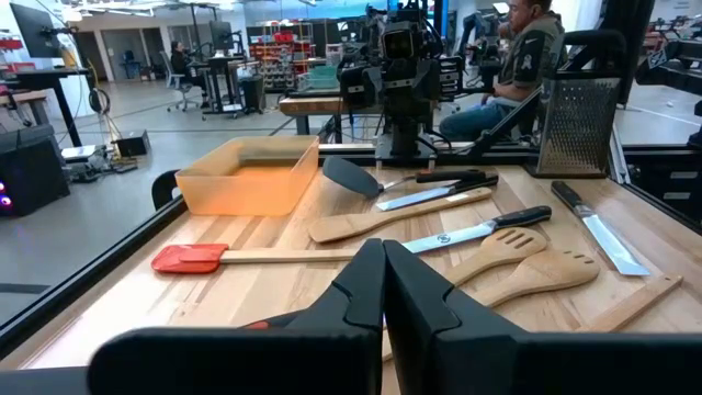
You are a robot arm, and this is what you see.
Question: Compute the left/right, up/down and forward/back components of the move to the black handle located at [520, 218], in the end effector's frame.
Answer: 0.217 m to the right, 0.133 m down and 0.351 m forward.

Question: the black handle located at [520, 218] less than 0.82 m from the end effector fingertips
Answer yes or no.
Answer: Yes.

